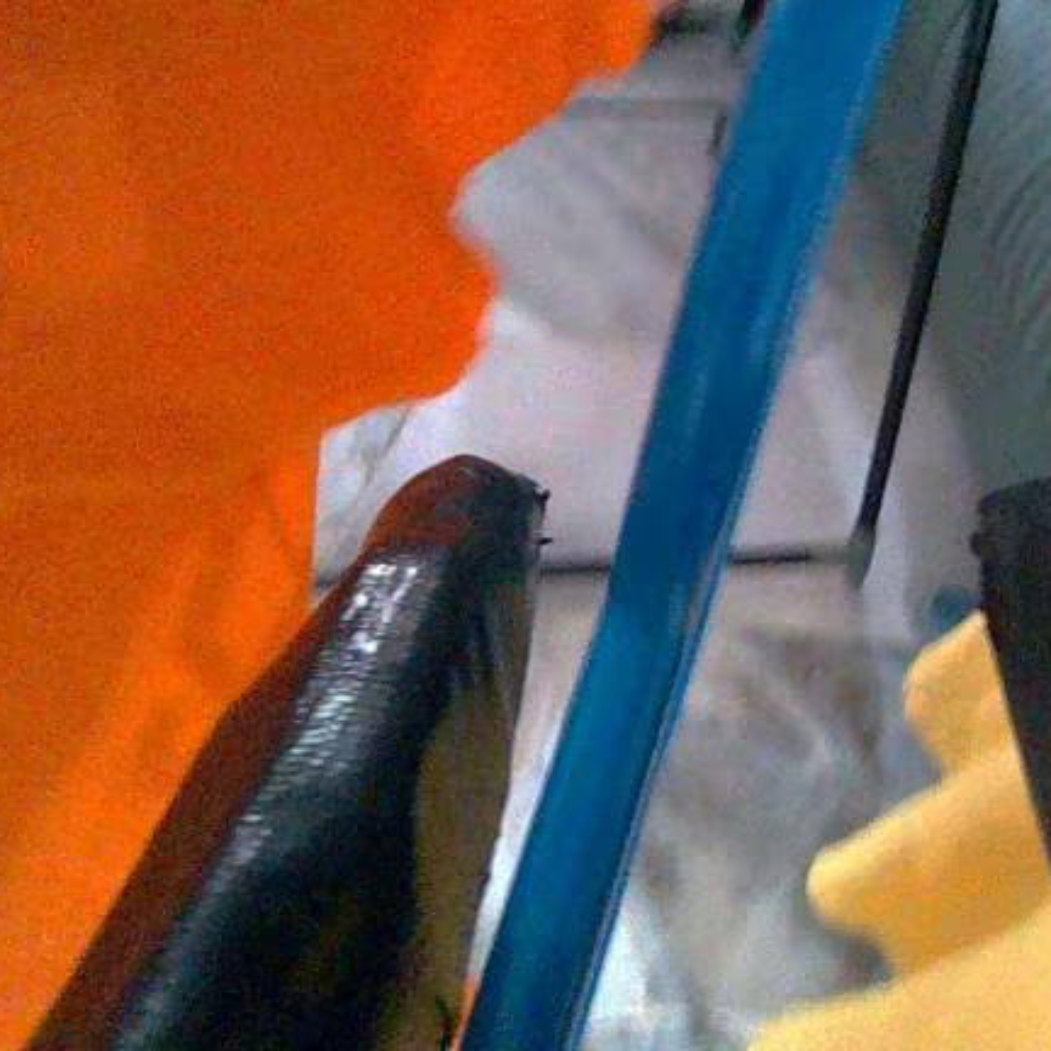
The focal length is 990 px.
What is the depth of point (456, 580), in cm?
7.3
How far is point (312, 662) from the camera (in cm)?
6.4
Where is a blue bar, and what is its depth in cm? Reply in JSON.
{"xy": [840, 3], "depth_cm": 8.5}
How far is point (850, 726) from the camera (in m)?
0.836
